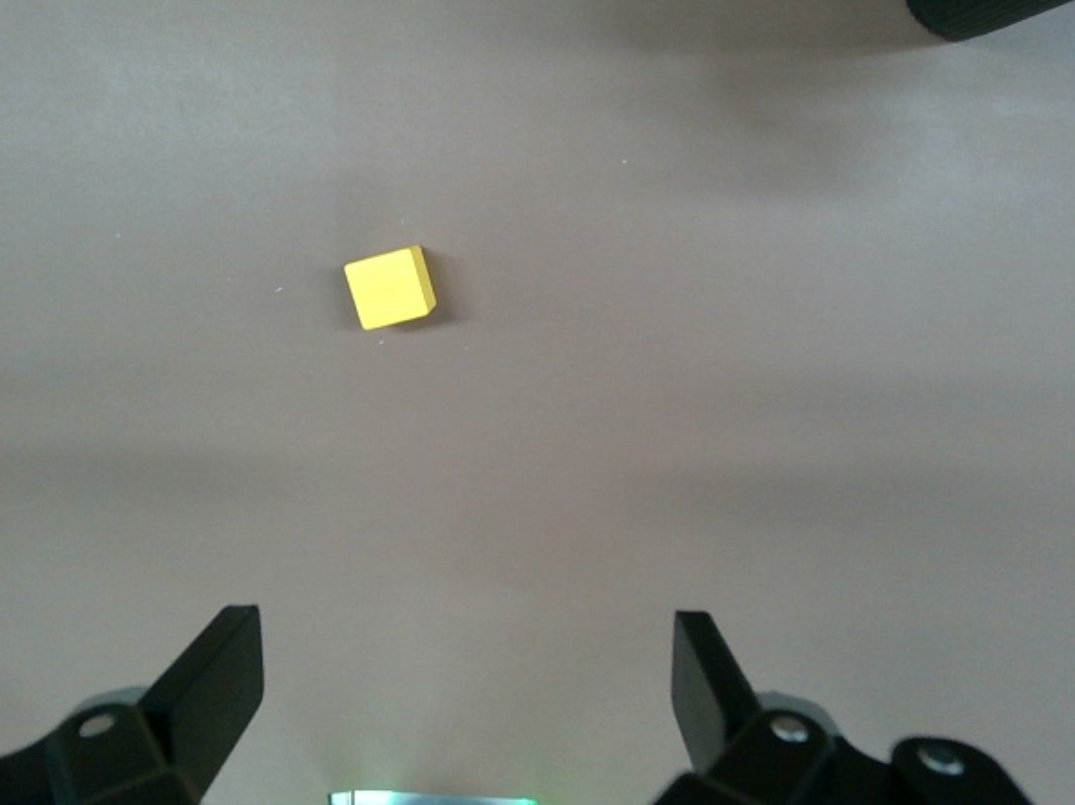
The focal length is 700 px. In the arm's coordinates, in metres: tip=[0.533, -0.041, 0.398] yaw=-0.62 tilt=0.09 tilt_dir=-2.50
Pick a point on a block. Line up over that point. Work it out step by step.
Block: pixel (390, 284)
Where the gripper would land: (514, 348)
Gap right in the picture ≈ -0.086 m
Gap up in the picture ≈ 0.054 m
Picture right, in the arm's axes = (cos(yaw), sin(yaw)) = (cos(-0.62), sin(-0.62)) = (0.814, -0.581)
Picture up, in the arm's axes = (-sin(yaw), cos(yaw)) = (0.581, 0.814)
Move = gap right × picture right + gap up × picture up = -0.086 × (0.814, -0.581) + 0.054 × (0.581, 0.814) = (-0.039, 0.094) m
Goal = tip + move = (0.533, -0.041) + (-0.039, 0.094) = (0.494, 0.053) m
Length of the move = √((-0.039)² + 0.094²) = 0.102 m
Lined up before the move (within 0.02 m)? 0.102 ≥ 0.02, so no
